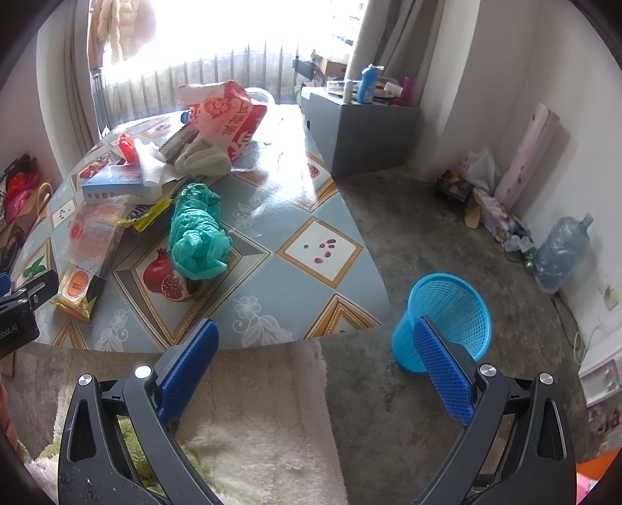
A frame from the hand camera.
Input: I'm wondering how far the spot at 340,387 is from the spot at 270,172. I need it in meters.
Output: 0.575 m
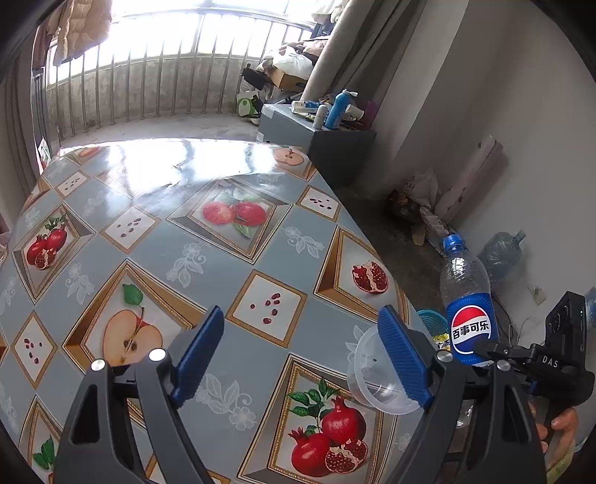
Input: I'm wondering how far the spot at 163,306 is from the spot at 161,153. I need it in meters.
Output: 0.320 m
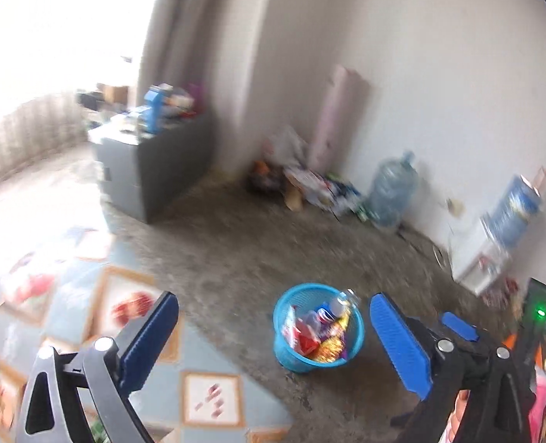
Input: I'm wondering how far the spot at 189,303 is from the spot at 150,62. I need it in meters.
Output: 1.190 m
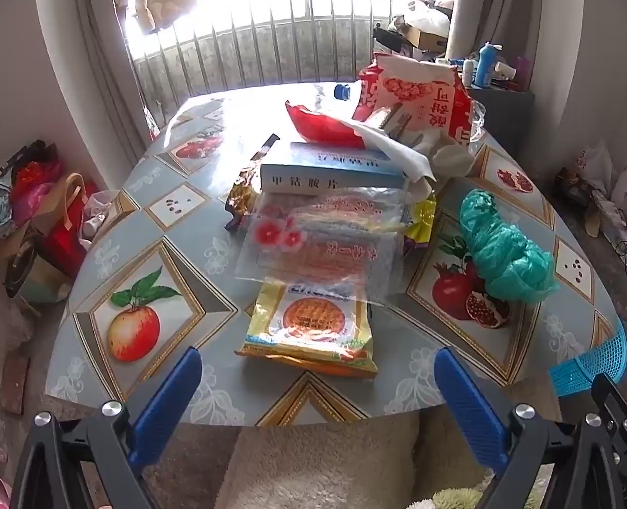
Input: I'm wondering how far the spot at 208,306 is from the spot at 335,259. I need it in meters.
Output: 0.113 m
